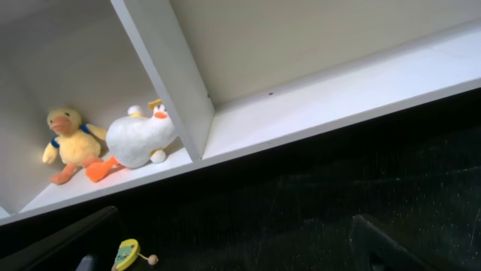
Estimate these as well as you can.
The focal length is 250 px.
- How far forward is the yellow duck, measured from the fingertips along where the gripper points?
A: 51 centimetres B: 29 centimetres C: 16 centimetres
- B
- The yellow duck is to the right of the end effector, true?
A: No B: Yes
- A
